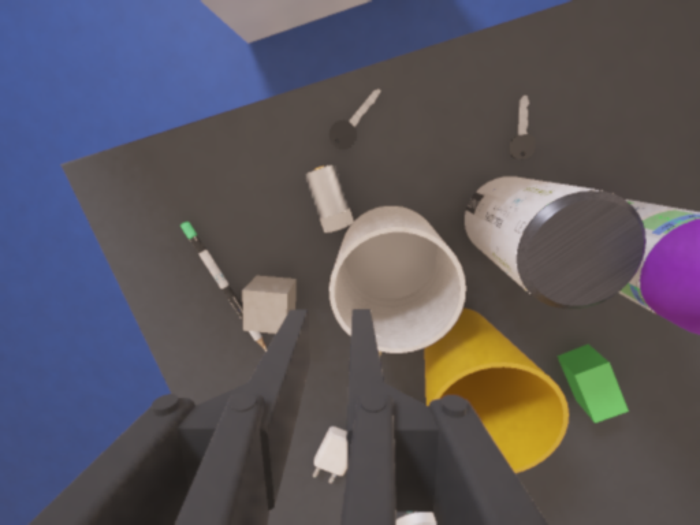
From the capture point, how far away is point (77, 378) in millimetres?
1453

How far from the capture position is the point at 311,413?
1.227 ft

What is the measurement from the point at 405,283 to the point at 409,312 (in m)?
0.037

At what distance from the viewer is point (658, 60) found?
0.860 feet

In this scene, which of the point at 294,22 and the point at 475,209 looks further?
the point at 294,22

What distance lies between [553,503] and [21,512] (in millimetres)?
2429

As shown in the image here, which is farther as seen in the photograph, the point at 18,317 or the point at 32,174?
the point at 18,317

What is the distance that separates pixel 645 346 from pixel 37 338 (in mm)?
1878

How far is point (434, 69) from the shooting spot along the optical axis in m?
0.272

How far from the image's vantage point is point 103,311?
53.26 inches

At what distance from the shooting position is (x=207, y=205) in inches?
12.39

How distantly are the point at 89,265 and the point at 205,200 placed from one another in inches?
50.89

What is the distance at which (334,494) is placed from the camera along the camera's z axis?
1.328 ft

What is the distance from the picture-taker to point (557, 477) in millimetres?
379

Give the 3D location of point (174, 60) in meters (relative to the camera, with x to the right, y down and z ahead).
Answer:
(-0.538, -0.618, 1.081)

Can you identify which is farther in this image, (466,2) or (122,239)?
(466,2)

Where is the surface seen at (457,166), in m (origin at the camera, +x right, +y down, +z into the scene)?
(0.089, -0.080, 0.292)
